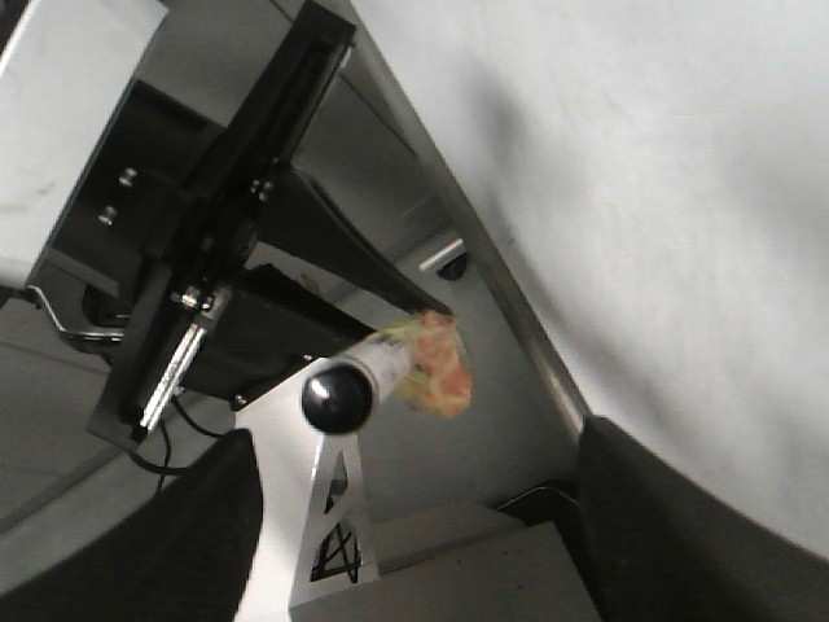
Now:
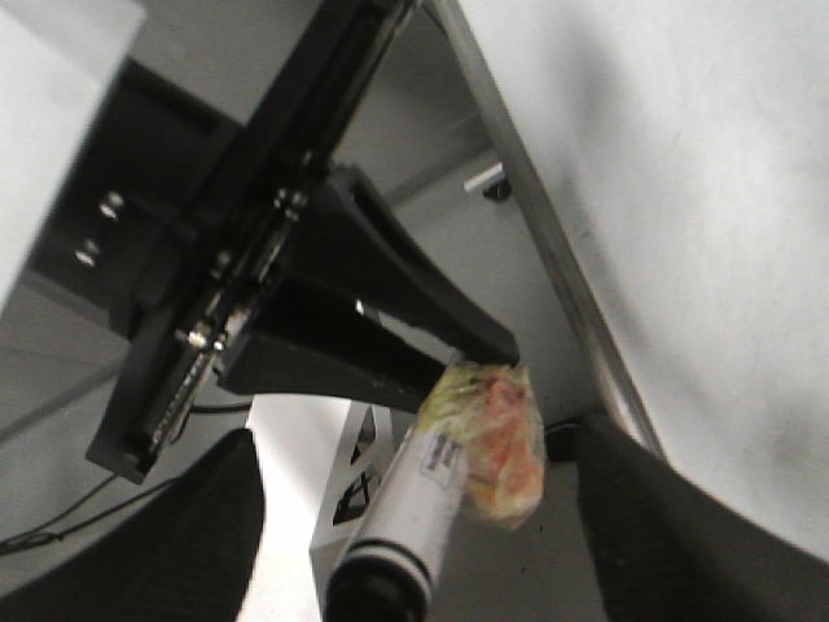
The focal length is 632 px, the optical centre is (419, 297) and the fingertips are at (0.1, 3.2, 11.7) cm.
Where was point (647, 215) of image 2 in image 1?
[551, 210]
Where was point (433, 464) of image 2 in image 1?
[379, 342]
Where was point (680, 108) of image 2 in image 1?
[562, 118]
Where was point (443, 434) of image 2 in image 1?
[387, 334]
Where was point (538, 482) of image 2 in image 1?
[467, 385]
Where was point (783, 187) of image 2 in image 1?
[636, 159]
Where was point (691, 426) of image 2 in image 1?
[605, 378]
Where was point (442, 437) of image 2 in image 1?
[386, 335]
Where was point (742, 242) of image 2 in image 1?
[618, 211]
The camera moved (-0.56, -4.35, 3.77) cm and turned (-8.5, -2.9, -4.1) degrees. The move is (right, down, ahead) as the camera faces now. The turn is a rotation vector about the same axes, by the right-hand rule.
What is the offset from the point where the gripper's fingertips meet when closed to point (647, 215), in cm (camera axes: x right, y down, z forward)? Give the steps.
Match in image 1: (551, 210)
Lens distortion: small
Without the rotation = (551, 210) rotated by (8.5, 2.9, 4.1) degrees = (599, 122)
Disparity in y = 122 - 215 = -93 px
Pixels from centre = 122 - 297 = -175 px
Depth = (focal length · move down - pixels from centre · move ahead) / disparity = (632 · (-4.35) - (-175) · 3.77) / (-93) = (-2749.2 - (-659.75)) / (-93) = -2089.45 / (-93) = 22.5 cm
Right of the camera = (x - centre x) · depth / focal length = (647 - 419) · 22.5 / 632 = 8.1 cm
Down from the camera = (y - centre y) · depth / focal length = (215 - 297) · 22.5 / 632 = -2.9 cm
Offset = (right, down, depth) - fingertips = (8.1, -2.9, 22.5) - (0.1, 3.2, 11.7) = (8.0, -6.1, 10.8) cm
Between the fingers? no
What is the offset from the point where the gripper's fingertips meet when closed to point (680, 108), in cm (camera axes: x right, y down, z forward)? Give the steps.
Match in image 1: (562, 118)
Lens distortion: small
Without the rotation = (562, 118) rotated by (8.5, 2.9, 4.1) degrees = (622, 21)
Disparity in y = 21 - 108 = -87 px
Pixels from centre = 21 - 297 = -276 px
Depth = (focal length · move down - pixels from centre · move ahead) / disparity = (632 · (-4.35) - (-276) · 3.77) / (-87) = (-2749.2 - (-1040.52)) / (-87) = -1708.68 / (-87) = 19.6 cm
Right of the camera ≈ 8.0 cm
Down from the camera ≈ -5.8 cm
Offset = (right, down, depth) - fingertips = (8.0, -5.8, 19.6) - (0.1, 3.2, 11.7) = (7.9, -9.0, 7.9) cm
Between the fingers? no
